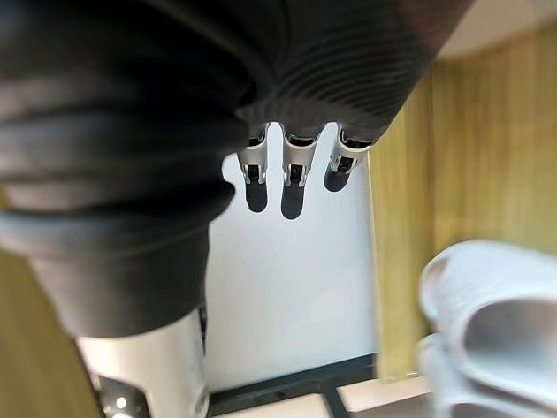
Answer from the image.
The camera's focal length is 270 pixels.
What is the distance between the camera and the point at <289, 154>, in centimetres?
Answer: The point at <289, 154> sits about 13.3 cm away.
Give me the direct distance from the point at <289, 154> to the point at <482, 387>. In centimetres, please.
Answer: Estimated: 26.9 cm.
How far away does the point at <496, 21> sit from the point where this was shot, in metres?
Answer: Maybe 0.185 m.
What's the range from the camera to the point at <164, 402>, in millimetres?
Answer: That's 60 mm.
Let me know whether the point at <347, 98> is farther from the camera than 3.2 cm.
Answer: Yes.
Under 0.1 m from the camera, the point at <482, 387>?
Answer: No.
